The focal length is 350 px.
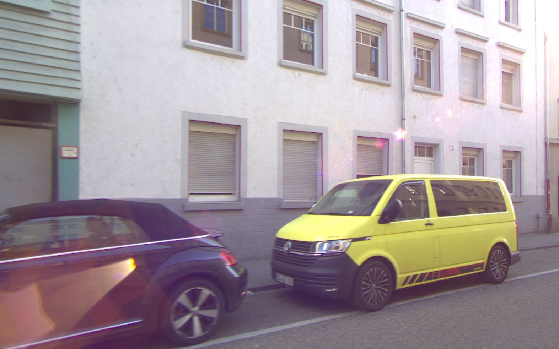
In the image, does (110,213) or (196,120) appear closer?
(110,213)

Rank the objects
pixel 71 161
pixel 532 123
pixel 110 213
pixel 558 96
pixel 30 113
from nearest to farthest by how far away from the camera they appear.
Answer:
1. pixel 110 213
2. pixel 71 161
3. pixel 30 113
4. pixel 532 123
5. pixel 558 96

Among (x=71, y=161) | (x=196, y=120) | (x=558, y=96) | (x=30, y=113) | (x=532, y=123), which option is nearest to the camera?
(x=71, y=161)

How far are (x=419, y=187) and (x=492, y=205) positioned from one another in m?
1.96

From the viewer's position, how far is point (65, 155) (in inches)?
238

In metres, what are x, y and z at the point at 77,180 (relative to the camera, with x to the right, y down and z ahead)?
(-3.50, 0.10, 6.18)

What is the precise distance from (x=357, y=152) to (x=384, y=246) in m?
4.98

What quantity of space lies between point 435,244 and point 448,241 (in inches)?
12.7

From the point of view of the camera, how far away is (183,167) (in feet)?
23.2

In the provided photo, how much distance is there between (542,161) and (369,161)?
8549 mm

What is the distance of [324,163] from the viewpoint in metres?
8.65

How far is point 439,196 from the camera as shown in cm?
547

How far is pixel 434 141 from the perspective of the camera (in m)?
10.7

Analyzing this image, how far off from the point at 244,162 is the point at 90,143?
292 cm

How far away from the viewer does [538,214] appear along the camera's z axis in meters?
13.2

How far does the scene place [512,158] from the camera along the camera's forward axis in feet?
42.0

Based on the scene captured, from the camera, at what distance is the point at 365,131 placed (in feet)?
30.5

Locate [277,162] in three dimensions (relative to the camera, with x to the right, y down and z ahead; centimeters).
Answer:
(-4, -27, 808)

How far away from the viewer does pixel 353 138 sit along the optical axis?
9.14m

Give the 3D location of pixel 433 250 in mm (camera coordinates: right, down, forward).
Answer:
(2358, 1116, 5276)

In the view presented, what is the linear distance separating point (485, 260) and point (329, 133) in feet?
14.5

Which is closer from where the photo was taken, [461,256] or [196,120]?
[461,256]

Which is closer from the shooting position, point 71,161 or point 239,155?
point 71,161
